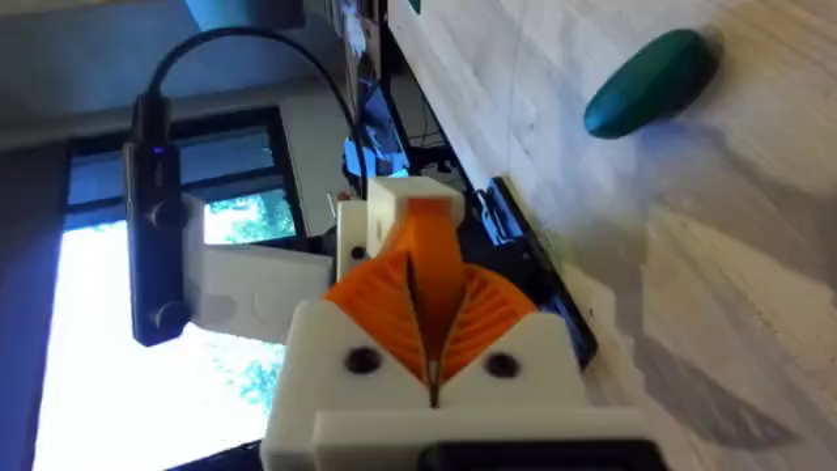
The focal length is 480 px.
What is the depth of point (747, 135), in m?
0.219
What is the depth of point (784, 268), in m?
0.215
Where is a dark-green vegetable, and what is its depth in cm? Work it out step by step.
Location: (650, 81)
Edges: (629, 60), (675, 114)
Size in the image = √((675 − 629)² + (114 − 60)²) = 71 px
True size ≈ 3.8 cm
Depth = focal length × true size / size in the image = 480 × 3.8 / 71 = 25.7 cm
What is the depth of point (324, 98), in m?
4.377
